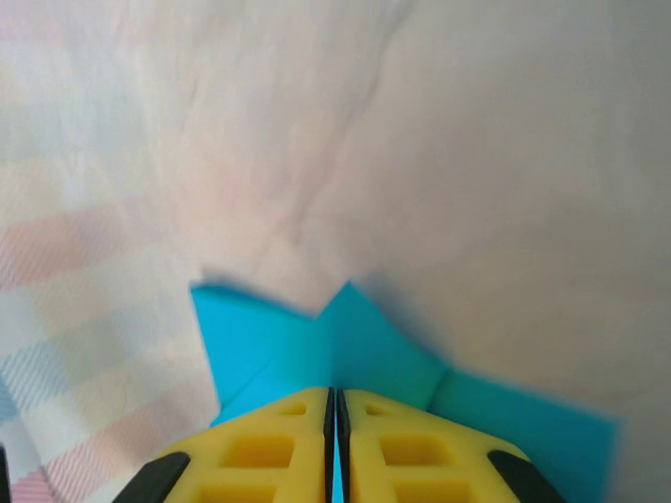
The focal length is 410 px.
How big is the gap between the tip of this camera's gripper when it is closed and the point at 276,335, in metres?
0.02

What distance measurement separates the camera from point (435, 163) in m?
0.06

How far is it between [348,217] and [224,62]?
0.134 ft

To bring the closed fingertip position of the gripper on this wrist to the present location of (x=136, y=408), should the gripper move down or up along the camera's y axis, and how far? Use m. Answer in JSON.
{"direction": "down", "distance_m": 0.040}

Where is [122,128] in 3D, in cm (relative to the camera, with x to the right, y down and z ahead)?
(-6.0, -3.6, 11.8)

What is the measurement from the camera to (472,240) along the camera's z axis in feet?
0.20

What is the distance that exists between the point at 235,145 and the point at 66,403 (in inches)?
12.36

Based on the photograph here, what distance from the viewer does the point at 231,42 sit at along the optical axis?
0.08 m

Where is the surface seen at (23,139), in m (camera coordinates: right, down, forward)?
(-0.132, -0.049, 0.176)

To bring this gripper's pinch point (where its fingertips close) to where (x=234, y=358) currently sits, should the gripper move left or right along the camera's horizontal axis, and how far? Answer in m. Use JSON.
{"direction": "left", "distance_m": 0.028}

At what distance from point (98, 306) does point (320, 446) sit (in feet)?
0.52

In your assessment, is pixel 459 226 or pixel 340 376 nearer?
pixel 459 226

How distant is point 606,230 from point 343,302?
4.5cm

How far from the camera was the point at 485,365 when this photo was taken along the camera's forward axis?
0.220ft

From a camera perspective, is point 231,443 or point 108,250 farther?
point 108,250

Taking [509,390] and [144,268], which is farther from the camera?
[144,268]

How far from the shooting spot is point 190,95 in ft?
0.31

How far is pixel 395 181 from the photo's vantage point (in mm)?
67

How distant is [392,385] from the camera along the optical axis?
79 millimetres

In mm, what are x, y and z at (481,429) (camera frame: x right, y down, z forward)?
(26, 30, 70)

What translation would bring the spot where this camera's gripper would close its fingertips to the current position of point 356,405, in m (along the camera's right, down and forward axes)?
(0.004, -0.006, -0.014)

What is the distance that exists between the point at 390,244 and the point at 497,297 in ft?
0.06

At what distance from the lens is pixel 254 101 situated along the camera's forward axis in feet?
0.27

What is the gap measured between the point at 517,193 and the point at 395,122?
0.02 meters

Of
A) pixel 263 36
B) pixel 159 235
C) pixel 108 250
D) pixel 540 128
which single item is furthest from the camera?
pixel 108 250

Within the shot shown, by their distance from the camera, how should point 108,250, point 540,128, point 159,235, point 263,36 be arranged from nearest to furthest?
point 540,128 < point 263,36 < point 159,235 < point 108,250

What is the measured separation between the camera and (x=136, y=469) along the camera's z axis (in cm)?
23.7
